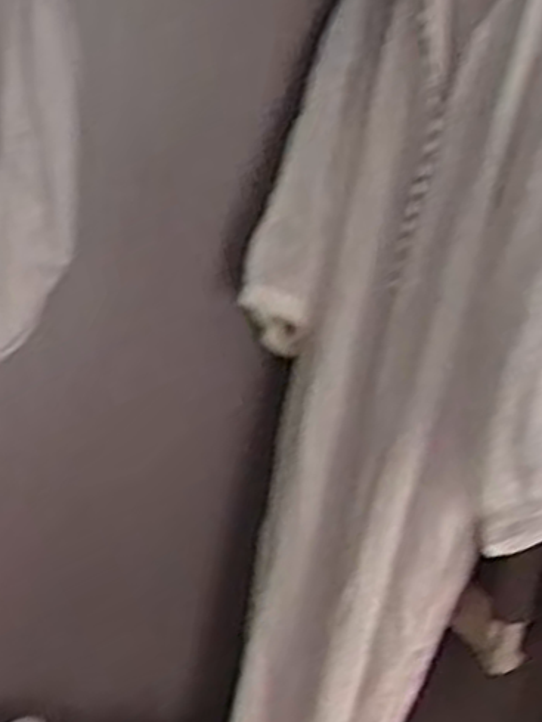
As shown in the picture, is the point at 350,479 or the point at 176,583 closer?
the point at 350,479

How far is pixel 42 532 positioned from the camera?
3.893 feet

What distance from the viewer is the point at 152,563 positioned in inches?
47.33

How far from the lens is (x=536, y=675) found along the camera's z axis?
846 millimetres

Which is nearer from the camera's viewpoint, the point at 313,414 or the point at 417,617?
the point at 417,617

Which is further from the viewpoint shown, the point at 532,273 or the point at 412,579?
the point at 412,579

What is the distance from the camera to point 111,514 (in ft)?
3.892

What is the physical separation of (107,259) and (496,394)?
1.593 ft

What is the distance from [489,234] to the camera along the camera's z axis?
812mm

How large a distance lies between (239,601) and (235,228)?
42.9 centimetres

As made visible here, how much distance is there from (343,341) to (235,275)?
133mm

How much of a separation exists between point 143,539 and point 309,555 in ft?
0.790

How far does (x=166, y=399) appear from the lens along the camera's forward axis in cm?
113.4

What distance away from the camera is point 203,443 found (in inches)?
45.23

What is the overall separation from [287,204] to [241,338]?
0.472ft

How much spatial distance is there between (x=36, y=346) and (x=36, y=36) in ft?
1.835

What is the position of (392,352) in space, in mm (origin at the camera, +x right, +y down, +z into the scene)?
(99, -5, 943)

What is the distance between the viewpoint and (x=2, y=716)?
1192mm

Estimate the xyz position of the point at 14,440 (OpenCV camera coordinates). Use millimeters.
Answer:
(-274, 84, 1155)

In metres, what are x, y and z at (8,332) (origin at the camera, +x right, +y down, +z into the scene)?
(-0.156, -0.017, 0.652)

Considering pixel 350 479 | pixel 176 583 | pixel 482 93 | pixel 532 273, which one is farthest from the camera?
pixel 176 583

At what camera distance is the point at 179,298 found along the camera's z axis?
1105 mm

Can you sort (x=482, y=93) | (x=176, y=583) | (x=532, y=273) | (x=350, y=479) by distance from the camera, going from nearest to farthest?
1. (x=532, y=273)
2. (x=482, y=93)
3. (x=350, y=479)
4. (x=176, y=583)
